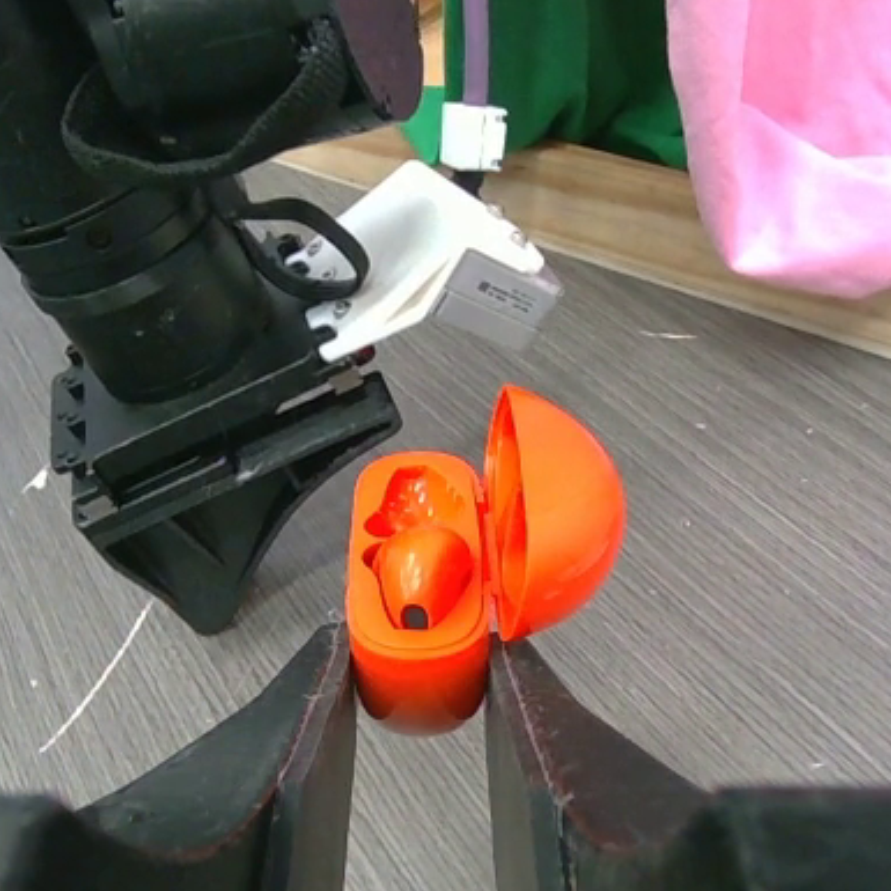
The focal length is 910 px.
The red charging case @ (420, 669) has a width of 0.05 m.
